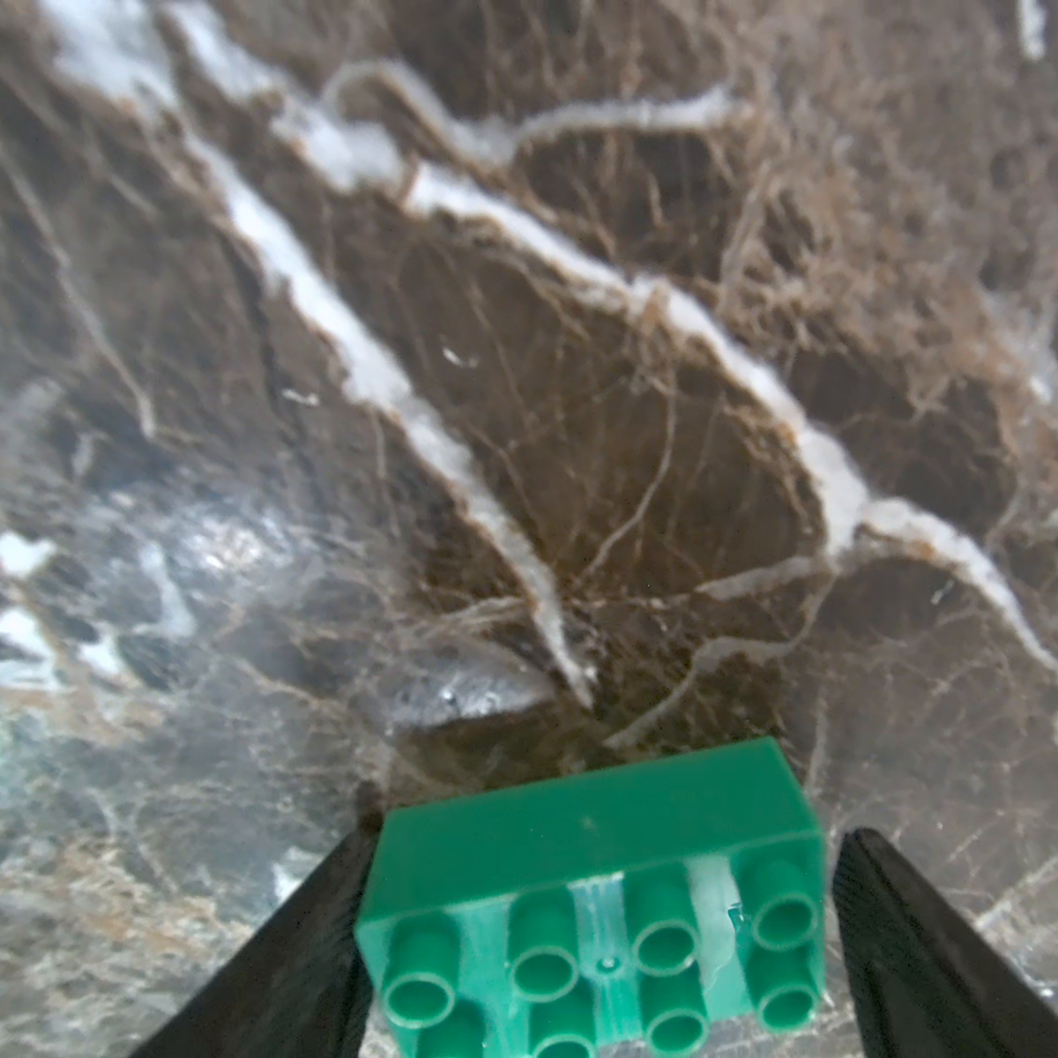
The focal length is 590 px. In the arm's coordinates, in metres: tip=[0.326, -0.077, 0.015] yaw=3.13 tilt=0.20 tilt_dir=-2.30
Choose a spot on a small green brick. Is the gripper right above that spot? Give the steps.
Small green brick: at (581, 912)
Spot straight below the gripper: (606, 864)
Error right in the picture ≈ -0.005 m
Error up in the picture ≈ 0.009 m (as if seen from straight overhead; perspective puts the point's pixel below the landing spot)
Picture right, in the arm's axes = (cos(yaw), sin(yaw)) = (cos(3.13), sin(3.13)) = (-1.000, 0.012)
Picture up, in the arm's axes = (-sin(yaw), cos(yaw)) = (-0.012, -1.000)
Move = error right * picture right + error up * picture up = -0.005 * (-1.000, 0.012) + 0.009 * (-0.012, -1.000) = (0.005, -0.009) m
Goal = tip + move = (0.326, -0.077) + (0.005, -0.009) = (0.331, -0.086) m
Distance to move = sqrt(0.005^2 + (-0.009)^2) = 0.010 m
Lined up (within 0.02 m)? 0.010 < 0.02, so yes
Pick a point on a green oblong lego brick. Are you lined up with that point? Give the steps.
Green oblong lego brick: at (422, 972)
Spot straight below the gripper: (606, 864)
Error right in the picture ≈ -0.025 m
Error up in the picture ≈ 0.008 m (as if seen from straight overhead; perspective puts the point's pixel below the landing spot)
Picture right, in the arm's axes = (cos(yaw), sin(yaw)) = (cos(3.13), sin(3.13)) = (-1.000, 0.012)
Picture up, in the arm's axes = (-sin(yaw), cos(yaw)) = (-0.012, -1.000)
Move = error right * picture right + error up * picture up = -0.025 * (-1.000, 0.012) + 0.008 * (-0.012, -1.000) = (0.025, -0.008) m
Goal = tip + move = (0.326, -0.077) + (0.025, -0.008) = (0.351, -0.085) m
Distance to move = sqrt(0.025^2 + (-0.008)^2) = 0.026 m
Lined up (within 0.02 m)? 0.026 >= 0.02, so no
